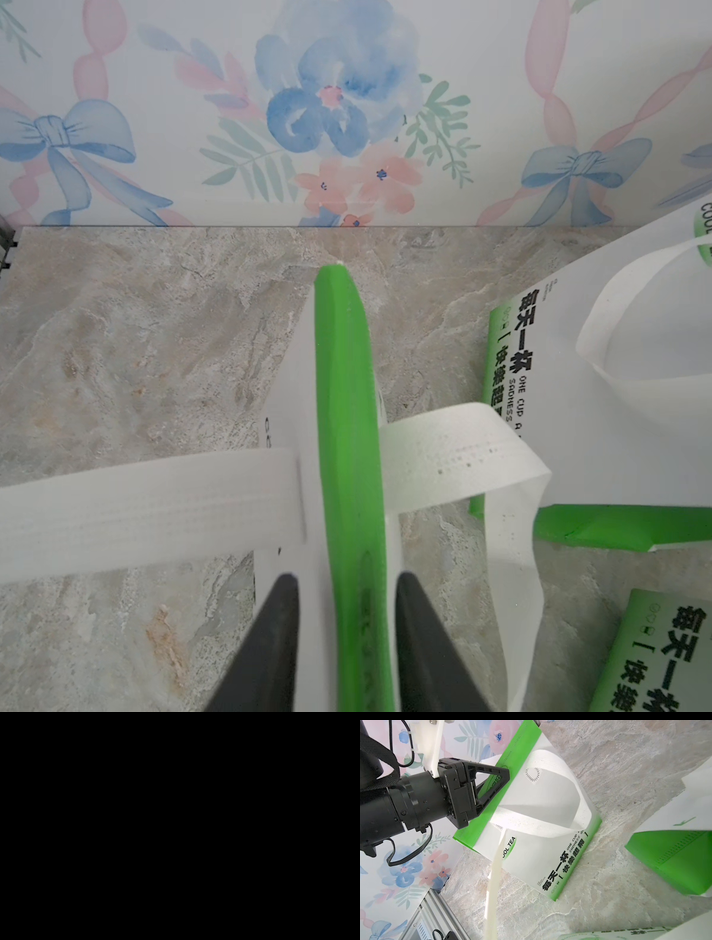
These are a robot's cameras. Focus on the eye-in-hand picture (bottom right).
[INFO] the spot at <378, 751> vs the spot at <434, 921> nearer: The spot at <378, 751>
[INFO] the spot at <632, 775> depth: 49.3 cm
[INFO] the spot at <379, 770> camera range: 16.0 cm
[INFO] depth to the spot at <618, 791>: 49.0 cm
[INFO] the spot at <618, 791> / the spot at <482, 785> distance: 34.5 cm
[INFO] the spot at <379, 770> to the spot at <483, 841> dist: 15.1 cm
[INFO] depth of the spot at <482, 785>: 26.6 cm
[INFO] the spot at <483, 841> camera distance: 27.2 cm
